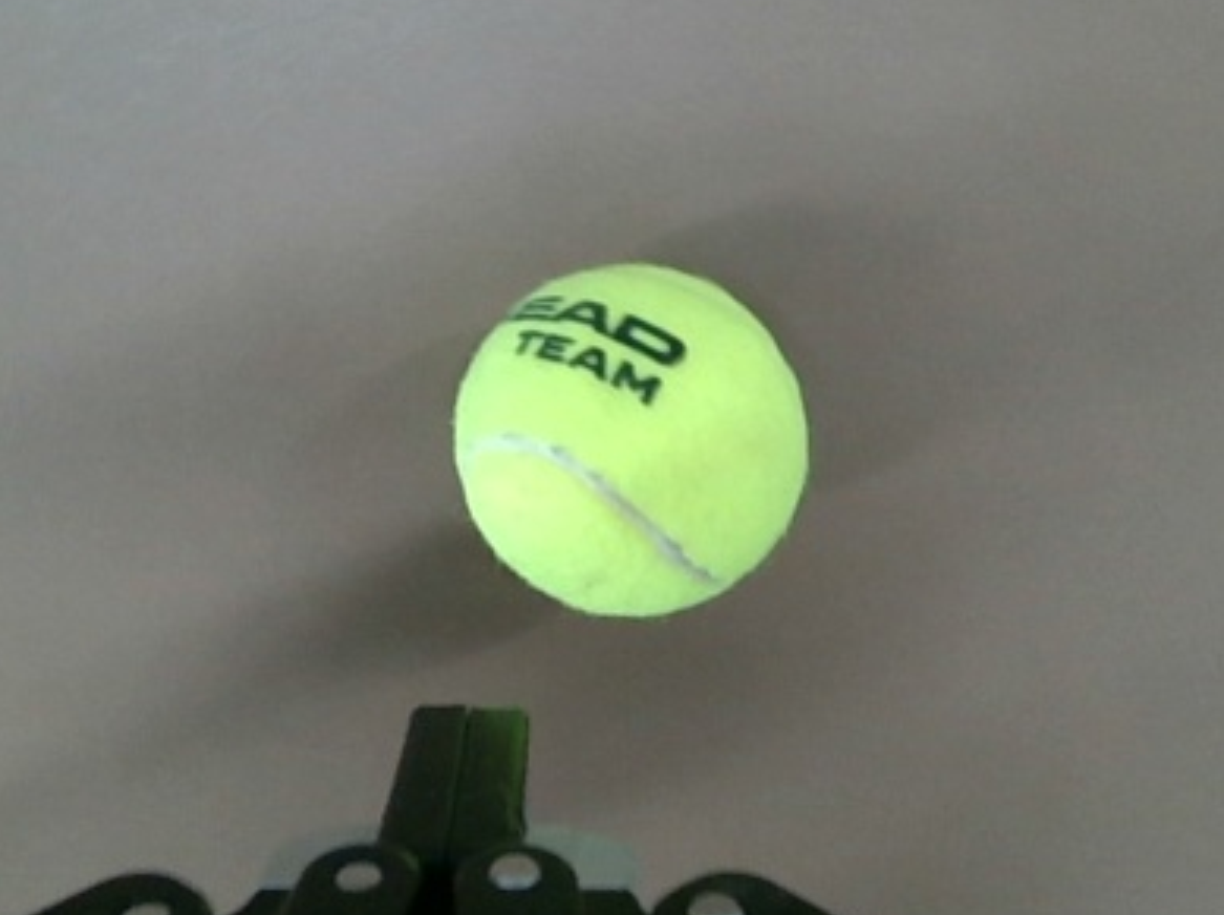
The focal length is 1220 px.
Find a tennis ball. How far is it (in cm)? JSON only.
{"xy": [634, 441], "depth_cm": 20.4}
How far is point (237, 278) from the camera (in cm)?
24.9
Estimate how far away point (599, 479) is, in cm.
20.6
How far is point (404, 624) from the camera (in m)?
0.27
